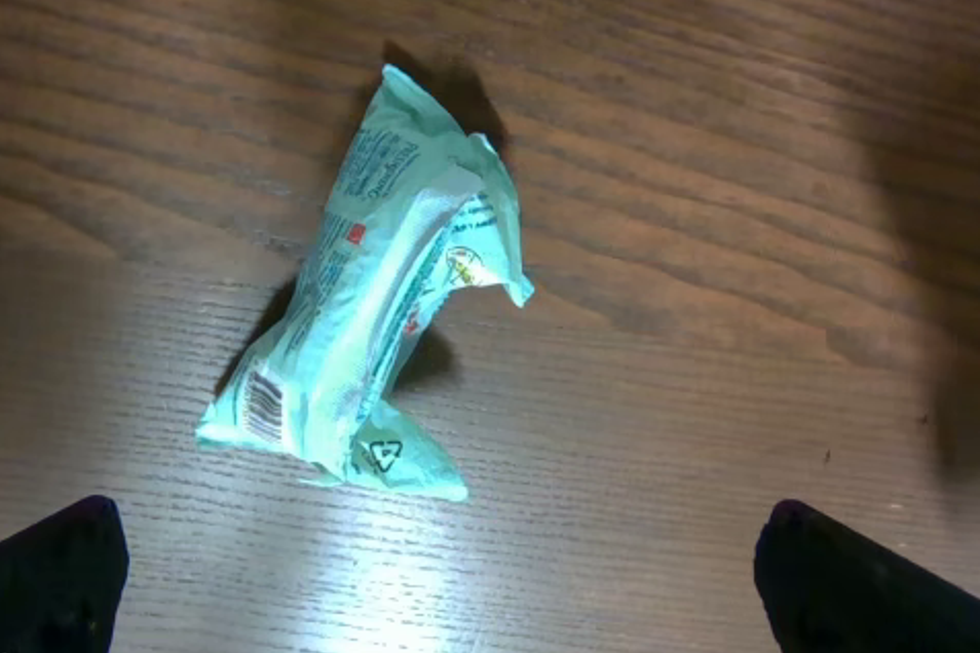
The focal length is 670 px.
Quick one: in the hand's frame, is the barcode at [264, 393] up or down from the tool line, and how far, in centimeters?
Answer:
Down by 3.0 cm
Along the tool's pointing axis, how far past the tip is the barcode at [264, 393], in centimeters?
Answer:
8.1 cm
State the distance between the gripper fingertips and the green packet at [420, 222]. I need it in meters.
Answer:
0.090 m
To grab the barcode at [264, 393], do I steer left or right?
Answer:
Left
